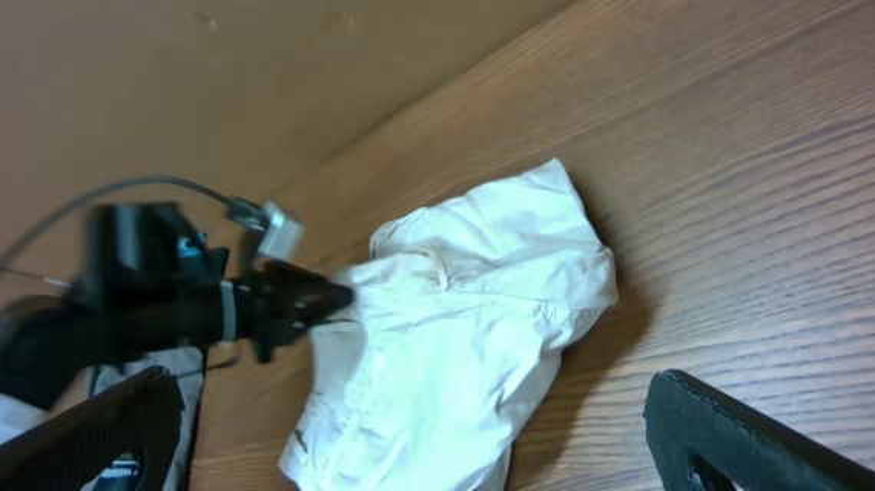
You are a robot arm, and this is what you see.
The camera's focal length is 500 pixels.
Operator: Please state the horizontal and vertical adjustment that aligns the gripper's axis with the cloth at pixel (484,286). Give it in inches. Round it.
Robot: 2 to the right, 5 down
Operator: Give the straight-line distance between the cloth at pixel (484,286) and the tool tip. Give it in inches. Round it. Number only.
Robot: 11
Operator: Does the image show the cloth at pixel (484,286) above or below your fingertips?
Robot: above
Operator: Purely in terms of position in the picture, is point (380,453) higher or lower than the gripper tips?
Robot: lower
